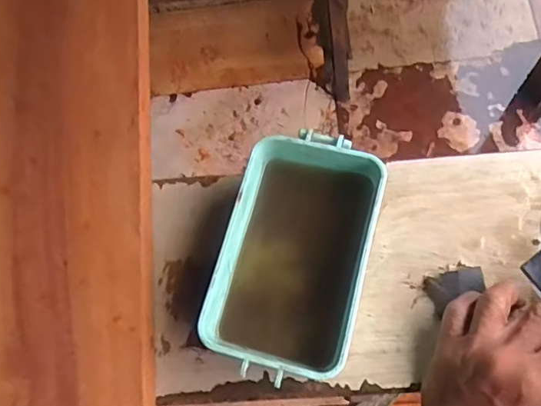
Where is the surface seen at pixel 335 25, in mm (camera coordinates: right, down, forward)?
(162, -440, 1244)

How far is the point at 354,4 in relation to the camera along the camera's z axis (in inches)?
59.72

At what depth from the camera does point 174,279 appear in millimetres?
448

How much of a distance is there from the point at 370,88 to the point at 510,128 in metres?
0.402

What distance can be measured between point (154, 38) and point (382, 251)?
1307 millimetres

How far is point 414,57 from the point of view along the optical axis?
1.469 m

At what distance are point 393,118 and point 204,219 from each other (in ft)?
3.504

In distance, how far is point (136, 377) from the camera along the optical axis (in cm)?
39.8

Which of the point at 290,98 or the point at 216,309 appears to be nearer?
the point at 216,309

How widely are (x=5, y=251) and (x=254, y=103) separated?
112.2cm

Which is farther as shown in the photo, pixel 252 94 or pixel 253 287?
pixel 252 94

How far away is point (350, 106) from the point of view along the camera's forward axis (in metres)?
1.434

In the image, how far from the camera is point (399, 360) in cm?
40.2

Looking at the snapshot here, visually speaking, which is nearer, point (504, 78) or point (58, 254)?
point (58, 254)

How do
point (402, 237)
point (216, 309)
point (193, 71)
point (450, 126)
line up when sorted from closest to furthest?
point (216, 309) → point (402, 237) → point (450, 126) → point (193, 71)

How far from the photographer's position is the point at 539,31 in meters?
1.424

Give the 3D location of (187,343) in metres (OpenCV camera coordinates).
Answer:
(-0.070, 0.119, 0.429)

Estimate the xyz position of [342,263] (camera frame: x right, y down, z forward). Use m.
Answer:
(0.062, 0.052, 0.433)

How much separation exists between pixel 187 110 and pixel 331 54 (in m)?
0.458

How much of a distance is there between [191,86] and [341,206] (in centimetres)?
115.7

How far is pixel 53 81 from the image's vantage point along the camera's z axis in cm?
49.6

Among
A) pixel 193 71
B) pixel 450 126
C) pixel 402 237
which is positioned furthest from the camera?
pixel 193 71

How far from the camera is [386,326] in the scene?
41.2cm
